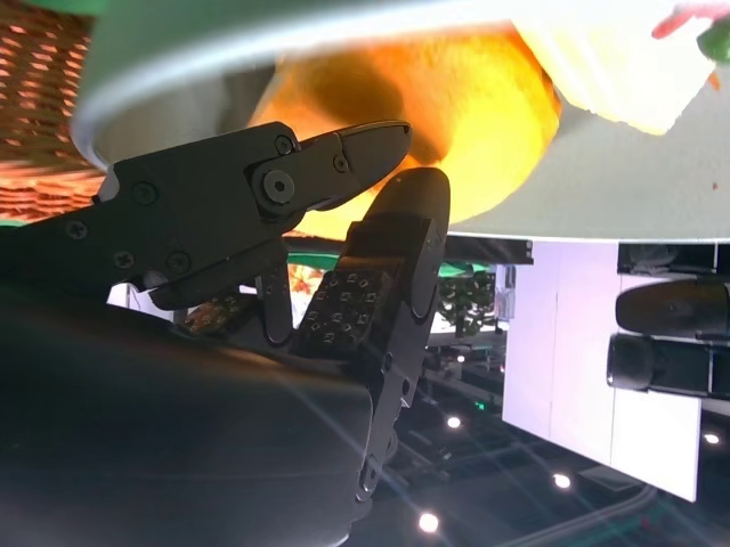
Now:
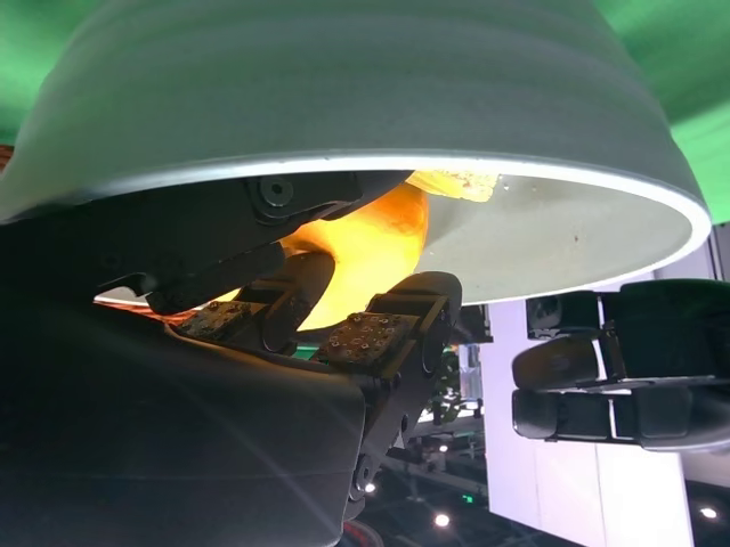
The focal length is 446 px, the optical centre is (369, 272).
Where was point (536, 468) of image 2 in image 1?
[553, 386]
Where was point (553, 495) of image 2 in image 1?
[566, 411]
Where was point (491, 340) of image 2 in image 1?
[531, 262]
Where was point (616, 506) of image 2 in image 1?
[627, 427]
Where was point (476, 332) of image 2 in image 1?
[517, 253]
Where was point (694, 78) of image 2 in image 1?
out of view
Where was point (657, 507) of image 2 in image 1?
[667, 432]
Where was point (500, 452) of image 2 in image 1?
[519, 369]
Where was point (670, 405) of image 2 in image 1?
out of view
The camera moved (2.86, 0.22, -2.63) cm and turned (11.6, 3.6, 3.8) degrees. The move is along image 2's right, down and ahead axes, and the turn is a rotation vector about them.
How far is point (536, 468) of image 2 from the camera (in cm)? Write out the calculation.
In image 1: (553, 386)
Lens distortion: small
With the camera's turn undone = (553, 386) rotated by (-11.6, -3.6, -3.8) degrees = (543, 472)
Disparity in x = 543 - 536 = 7 px, too small to triangulate
Depth ≈ 240.5 cm
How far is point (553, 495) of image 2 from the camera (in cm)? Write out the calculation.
In image 1: (566, 411)
Lens distortion: small
With the camera's turn undone = (566, 411) rotated by (-11.6, -3.6, -3.8) degrees = (561, 499)
Disparity in x = 561 - 553 = 8 px, too small to triangulate
Depth ≈ 230.8 cm
